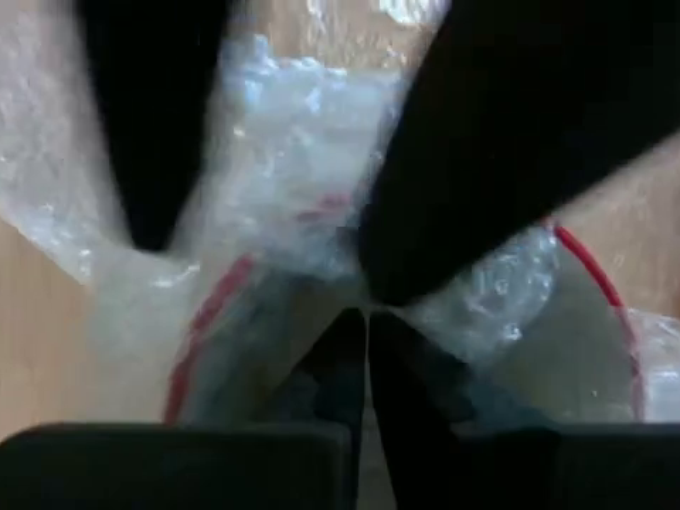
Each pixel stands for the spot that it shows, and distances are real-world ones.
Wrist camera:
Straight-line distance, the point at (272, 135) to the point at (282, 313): 6 cm.
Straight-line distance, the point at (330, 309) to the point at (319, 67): 9 cm.
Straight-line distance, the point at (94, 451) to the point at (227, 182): 13 cm.
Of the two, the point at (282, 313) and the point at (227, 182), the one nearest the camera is the point at (282, 313).
